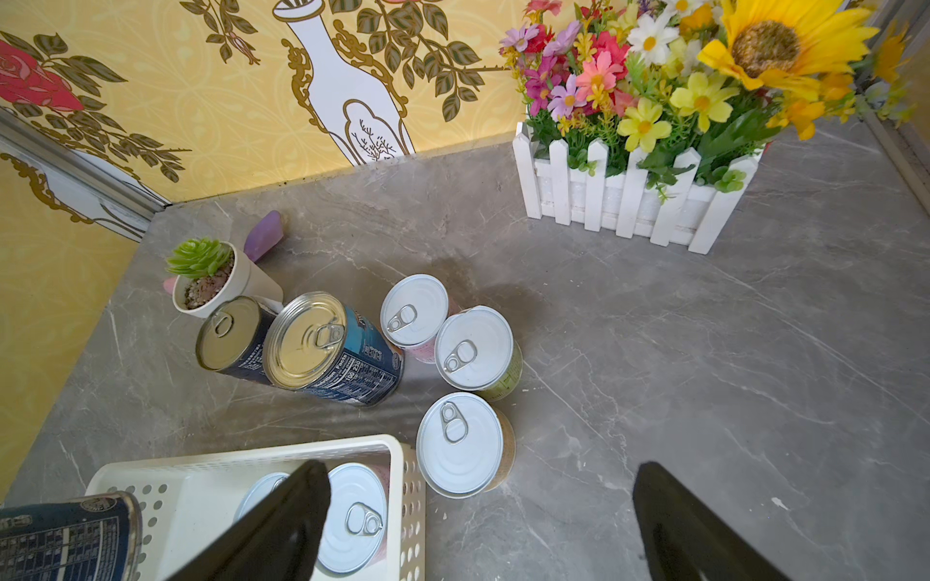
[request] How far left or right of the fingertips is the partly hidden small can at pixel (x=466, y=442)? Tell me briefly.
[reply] 0.008m left, more or less.
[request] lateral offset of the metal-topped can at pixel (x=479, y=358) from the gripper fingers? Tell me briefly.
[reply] Should be 0.003m right.
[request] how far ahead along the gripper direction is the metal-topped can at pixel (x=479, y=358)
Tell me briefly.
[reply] About 0.181m along the axis.
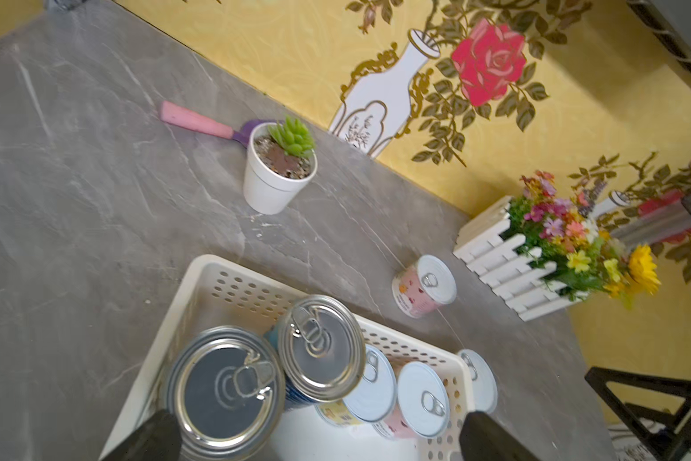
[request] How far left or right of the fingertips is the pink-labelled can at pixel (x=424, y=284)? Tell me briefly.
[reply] 0.160m right, more or less.
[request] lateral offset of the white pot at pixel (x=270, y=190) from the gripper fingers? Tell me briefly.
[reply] Should be 0.057m left.
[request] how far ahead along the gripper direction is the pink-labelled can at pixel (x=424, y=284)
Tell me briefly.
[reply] About 0.309m along the axis.
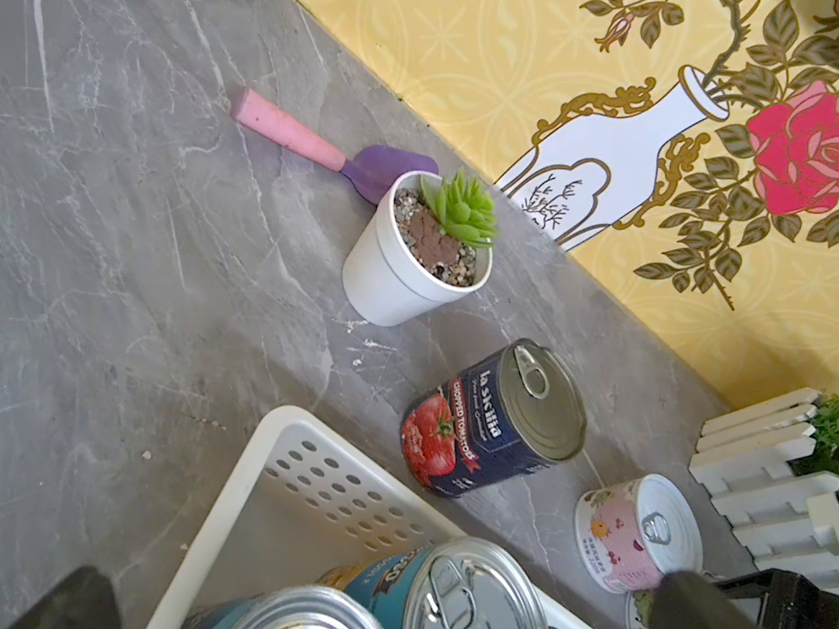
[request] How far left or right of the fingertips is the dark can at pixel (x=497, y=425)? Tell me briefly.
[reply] 0.073m right, more or less.
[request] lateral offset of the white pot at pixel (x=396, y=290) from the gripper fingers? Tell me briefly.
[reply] Should be 0.016m right.
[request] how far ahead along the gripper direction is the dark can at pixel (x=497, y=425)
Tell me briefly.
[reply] About 0.200m along the axis.
